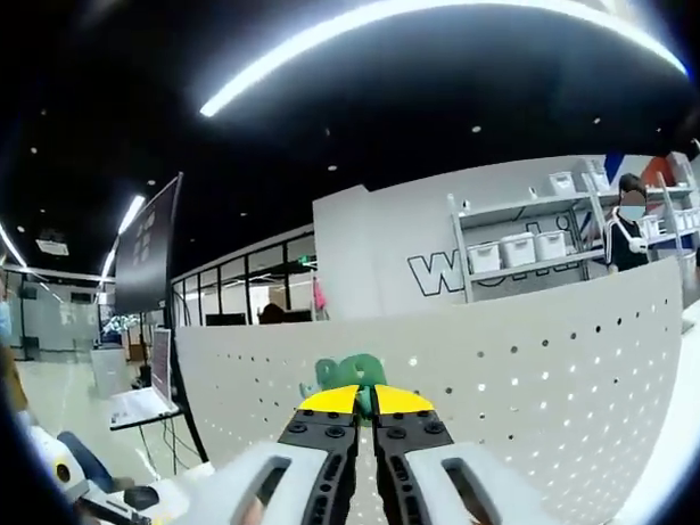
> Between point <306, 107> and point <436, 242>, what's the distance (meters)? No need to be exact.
approximately 1.9m
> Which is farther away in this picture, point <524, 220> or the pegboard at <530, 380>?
point <524, 220>
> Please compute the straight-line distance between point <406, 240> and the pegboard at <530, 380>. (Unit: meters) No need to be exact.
approximately 2.6m
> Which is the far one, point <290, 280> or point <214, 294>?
point <214, 294>
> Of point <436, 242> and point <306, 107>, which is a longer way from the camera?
point <436, 242>
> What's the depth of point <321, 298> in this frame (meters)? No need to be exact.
approximately 2.7m
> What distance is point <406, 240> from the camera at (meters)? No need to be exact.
approximately 2.7m
